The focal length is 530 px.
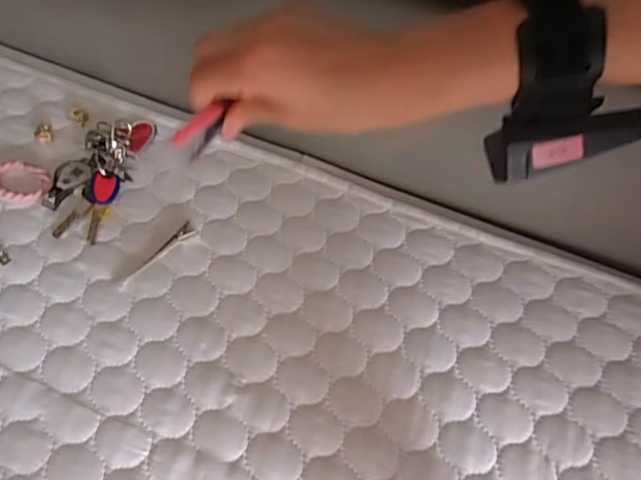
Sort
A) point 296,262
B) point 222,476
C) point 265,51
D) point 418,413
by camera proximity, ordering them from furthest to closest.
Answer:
point 296,262 > point 418,413 > point 222,476 > point 265,51

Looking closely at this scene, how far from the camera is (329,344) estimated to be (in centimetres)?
44.4

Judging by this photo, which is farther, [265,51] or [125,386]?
[125,386]

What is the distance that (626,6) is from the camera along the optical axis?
0.274 m

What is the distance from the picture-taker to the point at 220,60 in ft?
0.961

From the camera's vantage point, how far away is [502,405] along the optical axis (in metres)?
0.439

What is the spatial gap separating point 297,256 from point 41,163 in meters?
0.266

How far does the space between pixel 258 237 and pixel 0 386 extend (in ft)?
0.800

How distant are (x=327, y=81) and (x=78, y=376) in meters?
0.297

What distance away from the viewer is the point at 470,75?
0.276m

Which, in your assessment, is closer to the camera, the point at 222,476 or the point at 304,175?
the point at 222,476

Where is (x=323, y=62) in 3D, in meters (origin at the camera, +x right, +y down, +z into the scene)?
(0.001, -0.094, 0.282)

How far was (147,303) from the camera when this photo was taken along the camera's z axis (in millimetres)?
436

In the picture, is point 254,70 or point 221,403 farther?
point 221,403

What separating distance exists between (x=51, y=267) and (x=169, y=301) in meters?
0.110

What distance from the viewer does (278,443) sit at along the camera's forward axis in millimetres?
401

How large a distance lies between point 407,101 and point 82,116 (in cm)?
36.6

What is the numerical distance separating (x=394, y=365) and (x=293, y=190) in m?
0.184

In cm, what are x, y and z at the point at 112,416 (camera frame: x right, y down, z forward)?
(-15.9, 13.5, 39.0)

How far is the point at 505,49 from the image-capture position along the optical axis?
0.271 meters

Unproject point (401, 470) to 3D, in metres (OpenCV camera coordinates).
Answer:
(0.057, 0.170, 0.406)

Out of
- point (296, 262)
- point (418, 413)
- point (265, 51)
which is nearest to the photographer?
point (265, 51)

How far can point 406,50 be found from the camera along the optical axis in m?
0.282
